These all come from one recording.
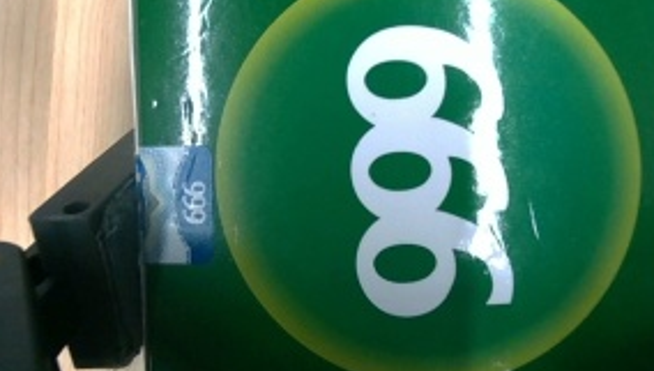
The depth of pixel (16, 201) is 15 centimeters.
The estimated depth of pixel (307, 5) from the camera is 7 centimeters.
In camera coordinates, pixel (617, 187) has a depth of 7 centimeters.
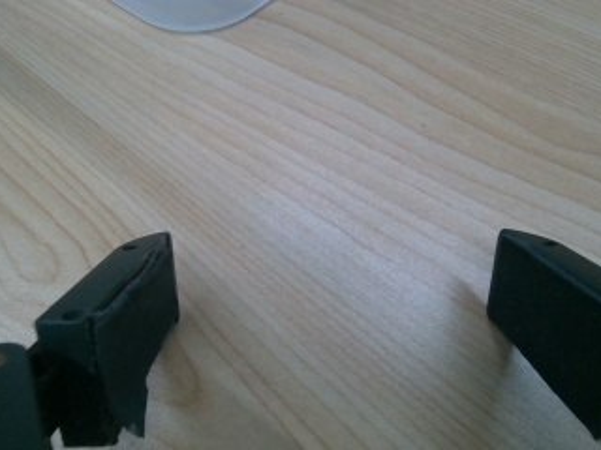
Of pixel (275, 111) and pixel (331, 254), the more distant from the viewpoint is pixel (275, 111).
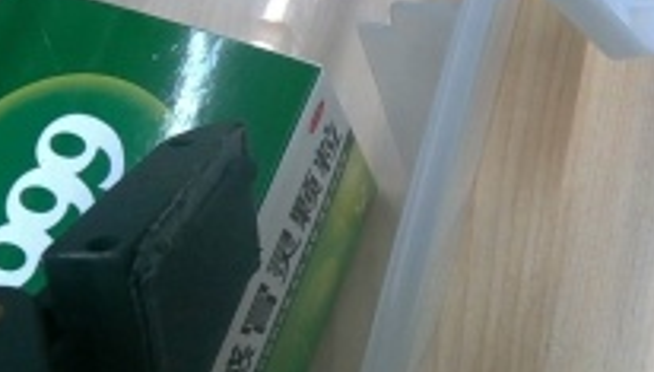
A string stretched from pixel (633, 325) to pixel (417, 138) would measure 8 centimeters.
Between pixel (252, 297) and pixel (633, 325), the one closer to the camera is pixel (252, 297).
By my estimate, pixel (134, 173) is 9 centimeters from the camera.
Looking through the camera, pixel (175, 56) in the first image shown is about 7 centimeters away.
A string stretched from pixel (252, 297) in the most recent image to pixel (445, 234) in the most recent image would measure 9 centimeters.
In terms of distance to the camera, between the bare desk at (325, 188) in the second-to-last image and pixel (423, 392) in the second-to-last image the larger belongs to the bare desk at (325, 188) in the second-to-last image.
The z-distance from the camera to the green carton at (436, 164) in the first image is 7 centimeters.
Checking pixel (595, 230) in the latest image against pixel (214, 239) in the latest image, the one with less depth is pixel (214, 239) in the latest image.
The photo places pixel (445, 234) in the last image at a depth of 20 centimeters.
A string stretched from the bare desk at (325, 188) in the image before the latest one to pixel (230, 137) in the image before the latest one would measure 4 centimeters.
